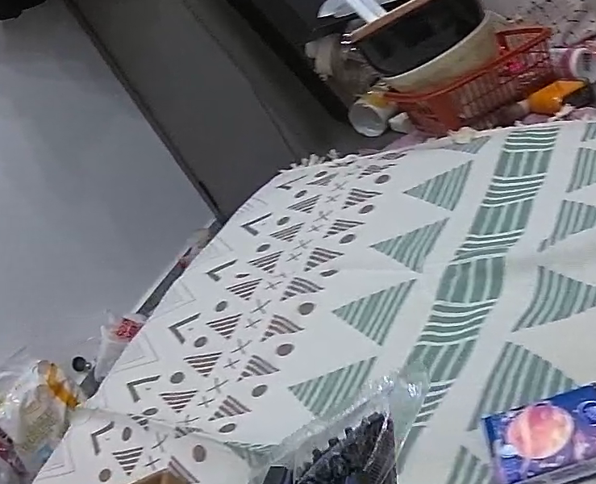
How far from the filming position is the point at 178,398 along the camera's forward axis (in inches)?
22.24

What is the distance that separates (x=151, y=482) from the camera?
33.5 cm

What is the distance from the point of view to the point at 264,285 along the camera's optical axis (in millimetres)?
617

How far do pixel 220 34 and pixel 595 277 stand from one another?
2.141 feet

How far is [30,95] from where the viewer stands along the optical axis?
4.906 feet

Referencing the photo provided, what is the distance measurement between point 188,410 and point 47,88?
129.3 centimetres

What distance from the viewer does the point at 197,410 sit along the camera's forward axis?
1.756 ft

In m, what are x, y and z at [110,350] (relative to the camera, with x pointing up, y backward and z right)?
(-0.269, -1.490, -0.488)

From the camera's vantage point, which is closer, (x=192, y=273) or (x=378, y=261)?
(x=378, y=261)

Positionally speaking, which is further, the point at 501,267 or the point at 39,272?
the point at 39,272

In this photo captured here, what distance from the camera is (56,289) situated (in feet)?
4.982

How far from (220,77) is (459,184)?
1057 millimetres

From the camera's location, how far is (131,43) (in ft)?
5.186

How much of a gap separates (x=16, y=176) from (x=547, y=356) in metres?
1.448

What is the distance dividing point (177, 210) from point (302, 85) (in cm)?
101.4

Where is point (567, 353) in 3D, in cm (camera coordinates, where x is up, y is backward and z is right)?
(-6.5, -34.3, 16.7)

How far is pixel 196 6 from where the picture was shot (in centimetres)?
84.2

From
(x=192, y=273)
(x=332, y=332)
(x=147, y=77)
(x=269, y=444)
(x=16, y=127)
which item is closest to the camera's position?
(x=269, y=444)

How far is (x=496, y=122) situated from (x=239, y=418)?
0.434 metres

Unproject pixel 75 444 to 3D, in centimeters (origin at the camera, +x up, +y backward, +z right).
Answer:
(-21.0, -58.8, -24.1)

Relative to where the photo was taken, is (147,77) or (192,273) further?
(147,77)

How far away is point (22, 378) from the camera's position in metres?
1.284

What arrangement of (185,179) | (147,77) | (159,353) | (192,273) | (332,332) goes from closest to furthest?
1. (332,332)
2. (159,353)
3. (192,273)
4. (147,77)
5. (185,179)
